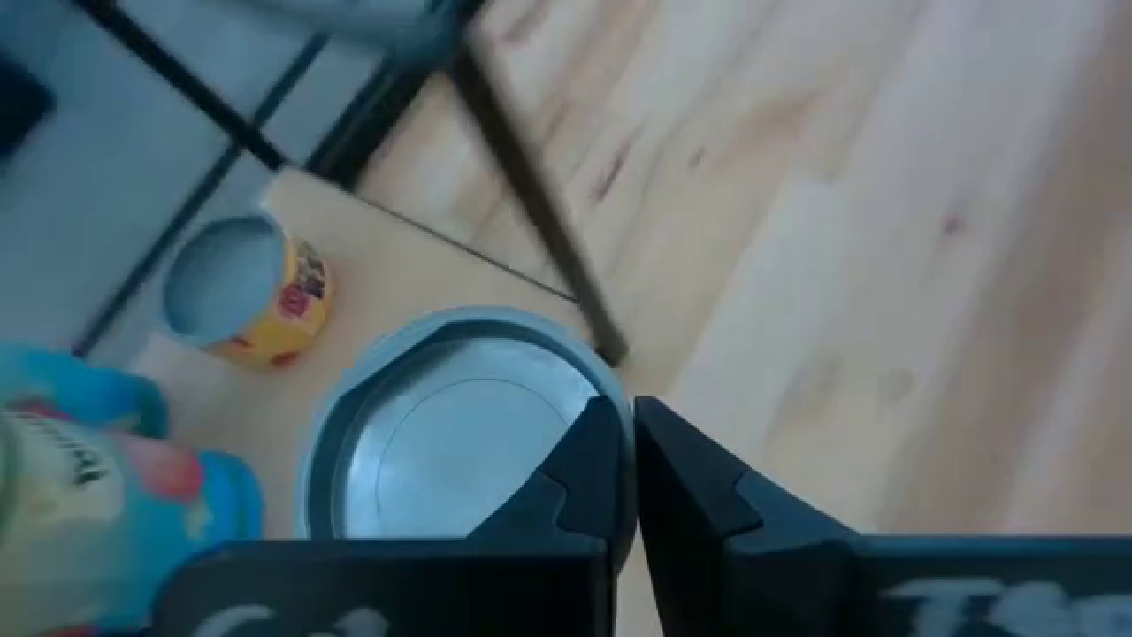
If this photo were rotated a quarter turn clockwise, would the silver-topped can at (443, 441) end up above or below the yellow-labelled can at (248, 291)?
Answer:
Below
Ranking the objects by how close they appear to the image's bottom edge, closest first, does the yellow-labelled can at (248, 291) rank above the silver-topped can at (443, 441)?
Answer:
No
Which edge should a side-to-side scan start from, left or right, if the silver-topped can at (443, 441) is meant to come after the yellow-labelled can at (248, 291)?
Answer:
Left
